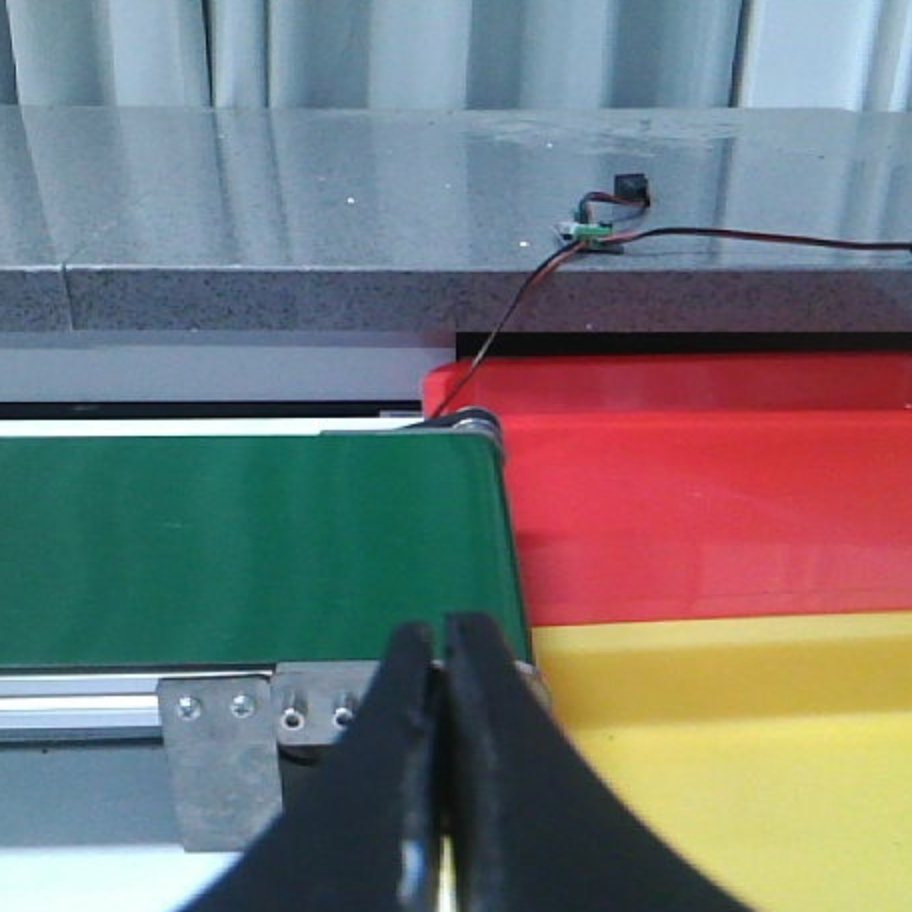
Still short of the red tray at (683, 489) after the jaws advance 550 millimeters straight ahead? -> No
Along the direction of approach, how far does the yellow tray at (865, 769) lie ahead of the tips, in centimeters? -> 18.3
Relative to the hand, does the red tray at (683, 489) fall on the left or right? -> right
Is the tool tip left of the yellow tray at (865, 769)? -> Yes
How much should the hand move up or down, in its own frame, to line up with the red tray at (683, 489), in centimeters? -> down: 14.2
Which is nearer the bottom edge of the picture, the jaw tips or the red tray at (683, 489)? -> The jaw tips
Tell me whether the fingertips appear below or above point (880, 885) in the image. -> Above
